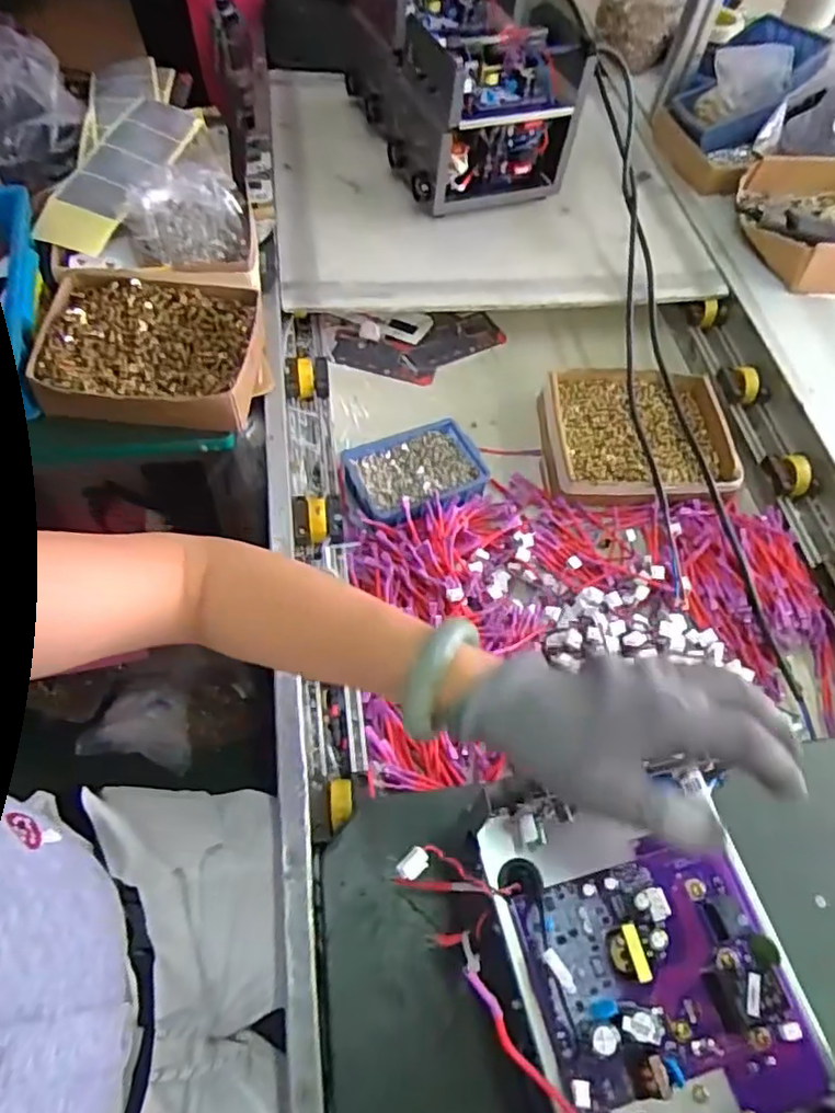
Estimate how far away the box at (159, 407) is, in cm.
75.6
